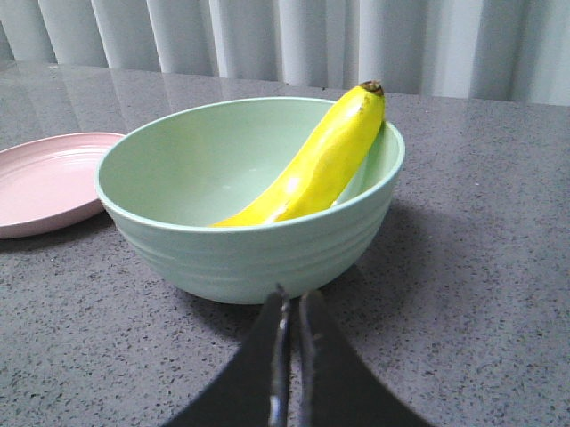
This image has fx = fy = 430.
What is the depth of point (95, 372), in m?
0.25
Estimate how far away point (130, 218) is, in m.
0.21
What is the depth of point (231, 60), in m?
0.77
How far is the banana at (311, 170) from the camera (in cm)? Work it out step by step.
Actual span ≈ 4.1 cm
Opposite edges: (296, 155), (336, 196)
Apparent span = √((336 − 296)² + (196 − 155)²) = 57 px
Distance = focal length × actual span / apparent span = 430 × 4.1 / 57 = 30.9 cm
